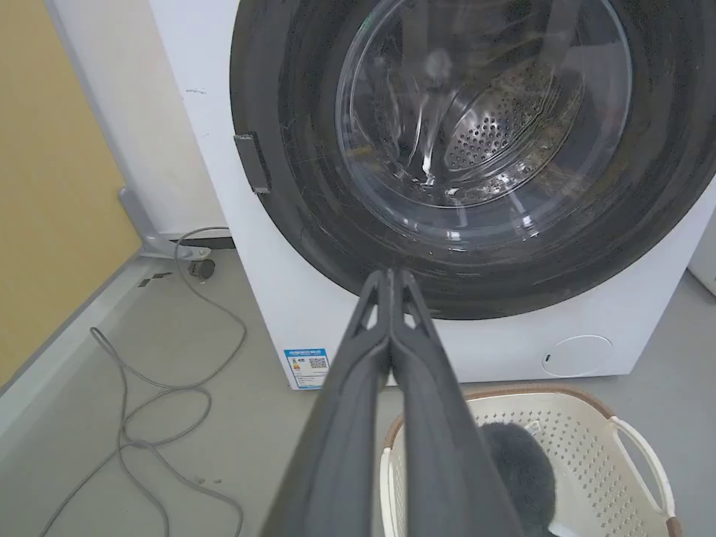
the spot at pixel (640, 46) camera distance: 295 mm.
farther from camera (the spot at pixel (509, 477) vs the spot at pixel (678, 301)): The spot at pixel (678, 301).
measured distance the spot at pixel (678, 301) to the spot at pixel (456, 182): 679 mm.
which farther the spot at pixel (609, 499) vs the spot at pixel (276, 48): The spot at pixel (609, 499).
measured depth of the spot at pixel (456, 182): 453 mm.
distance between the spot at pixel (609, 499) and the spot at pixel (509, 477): 144 mm.
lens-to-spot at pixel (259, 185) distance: 387 mm.
